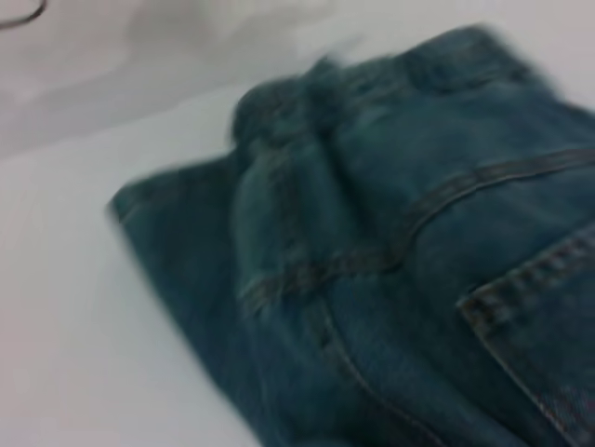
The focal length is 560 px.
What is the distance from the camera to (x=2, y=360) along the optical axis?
12.41 inches

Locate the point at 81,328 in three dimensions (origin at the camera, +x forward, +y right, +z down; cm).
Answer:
(31.3, -12.3, 5.7)

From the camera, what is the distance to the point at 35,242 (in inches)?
14.04

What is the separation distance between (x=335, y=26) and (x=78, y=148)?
7.82 inches

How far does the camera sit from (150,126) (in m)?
0.390

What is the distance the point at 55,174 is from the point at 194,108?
10.5 centimetres

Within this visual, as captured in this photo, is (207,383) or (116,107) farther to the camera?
(116,107)

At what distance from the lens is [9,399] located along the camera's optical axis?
11.83 inches

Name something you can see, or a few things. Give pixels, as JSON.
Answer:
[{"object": "gathered waist", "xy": [289, 102]}, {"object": "shorts", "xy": [372, 280]}]

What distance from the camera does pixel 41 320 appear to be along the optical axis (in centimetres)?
32.3

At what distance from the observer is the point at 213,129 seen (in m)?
0.374

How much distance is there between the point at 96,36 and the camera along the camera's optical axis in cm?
46.2

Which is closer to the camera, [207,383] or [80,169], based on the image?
[207,383]

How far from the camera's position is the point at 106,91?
42.2cm

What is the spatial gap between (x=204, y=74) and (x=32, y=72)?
0.521 feet

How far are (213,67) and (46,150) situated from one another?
0.132 m

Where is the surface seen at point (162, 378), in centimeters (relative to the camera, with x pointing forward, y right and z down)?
(28.4, -7.1, 7.7)
